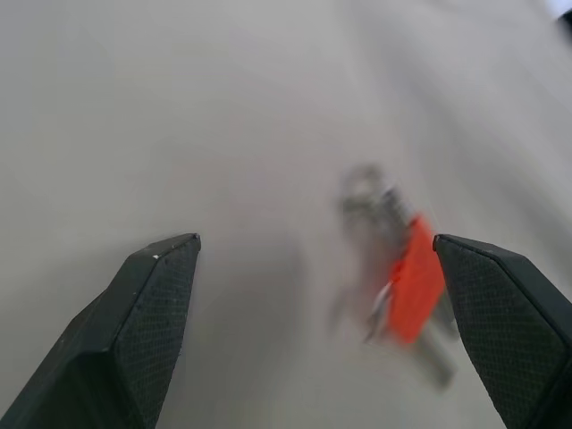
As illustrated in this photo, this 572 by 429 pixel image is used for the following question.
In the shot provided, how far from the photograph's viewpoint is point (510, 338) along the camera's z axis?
67mm

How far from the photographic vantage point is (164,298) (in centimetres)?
7.5

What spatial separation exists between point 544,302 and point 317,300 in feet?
0.232

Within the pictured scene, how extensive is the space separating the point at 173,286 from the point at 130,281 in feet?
0.048

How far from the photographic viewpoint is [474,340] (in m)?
0.080

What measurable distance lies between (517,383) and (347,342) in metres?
0.060

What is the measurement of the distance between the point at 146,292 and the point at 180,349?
0.025m

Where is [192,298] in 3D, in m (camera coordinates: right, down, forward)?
(-0.027, 0.024, 0.101)

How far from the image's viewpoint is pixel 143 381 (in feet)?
0.211

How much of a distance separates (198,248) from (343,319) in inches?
2.23

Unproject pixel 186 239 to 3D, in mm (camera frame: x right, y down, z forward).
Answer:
(-26, 6, 93)

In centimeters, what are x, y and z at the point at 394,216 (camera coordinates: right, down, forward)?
(4.7, 0.0, 15.3)

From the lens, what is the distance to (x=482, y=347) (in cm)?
7.7

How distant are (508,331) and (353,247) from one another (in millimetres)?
72

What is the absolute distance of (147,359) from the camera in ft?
0.216

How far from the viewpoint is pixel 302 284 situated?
0.123 meters

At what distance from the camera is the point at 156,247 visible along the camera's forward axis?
0.269 feet

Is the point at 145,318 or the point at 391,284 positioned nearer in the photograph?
the point at 145,318

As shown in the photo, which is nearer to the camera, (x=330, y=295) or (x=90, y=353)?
(x=90, y=353)

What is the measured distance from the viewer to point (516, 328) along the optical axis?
66 mm
